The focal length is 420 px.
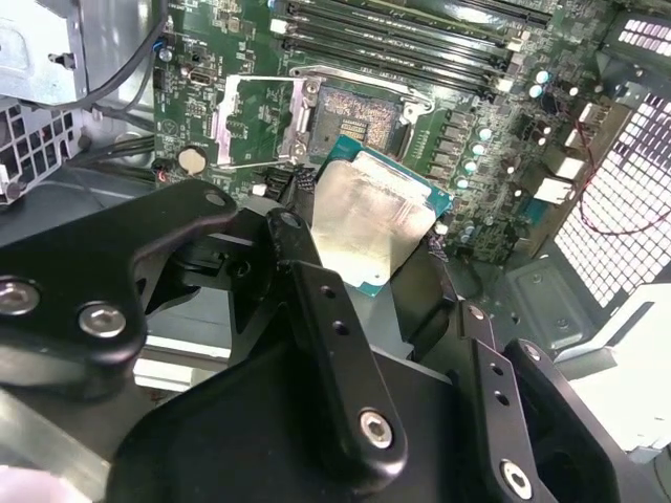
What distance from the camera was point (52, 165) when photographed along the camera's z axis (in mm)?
296

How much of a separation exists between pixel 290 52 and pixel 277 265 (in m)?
0.223

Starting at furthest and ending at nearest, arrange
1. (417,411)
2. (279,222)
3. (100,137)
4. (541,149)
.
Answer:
(100,137), (541,149), (279,222), (417,411)

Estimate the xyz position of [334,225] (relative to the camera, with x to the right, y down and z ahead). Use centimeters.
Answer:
(0.1, -0.8, 14.5)

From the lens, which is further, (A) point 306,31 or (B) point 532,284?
(B) point 532,284

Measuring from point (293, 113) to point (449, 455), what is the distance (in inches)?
10.11

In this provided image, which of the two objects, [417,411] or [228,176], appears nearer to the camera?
[417,411]

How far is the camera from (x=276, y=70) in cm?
28.0

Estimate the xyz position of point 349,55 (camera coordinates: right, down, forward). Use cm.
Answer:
(1.1, -12.8, 27.1)

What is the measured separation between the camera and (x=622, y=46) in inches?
9.74

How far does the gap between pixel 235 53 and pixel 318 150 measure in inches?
3.35

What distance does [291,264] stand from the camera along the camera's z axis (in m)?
0.092

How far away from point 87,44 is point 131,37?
3.3 cm

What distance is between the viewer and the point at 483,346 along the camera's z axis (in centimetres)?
10.0

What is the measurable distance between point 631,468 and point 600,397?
0.193 meters

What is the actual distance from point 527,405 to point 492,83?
231 mm

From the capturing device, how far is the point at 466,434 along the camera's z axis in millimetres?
76

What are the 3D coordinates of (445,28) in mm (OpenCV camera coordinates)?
(70, -139, 260)

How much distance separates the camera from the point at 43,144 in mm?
281

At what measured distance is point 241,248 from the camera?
0.105 metres

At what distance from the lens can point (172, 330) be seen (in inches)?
8.94

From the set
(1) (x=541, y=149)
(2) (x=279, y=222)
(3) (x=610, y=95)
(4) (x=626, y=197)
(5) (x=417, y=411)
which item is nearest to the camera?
(5) (x=417, y=411)

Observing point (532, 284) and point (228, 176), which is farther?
point (228, 176)
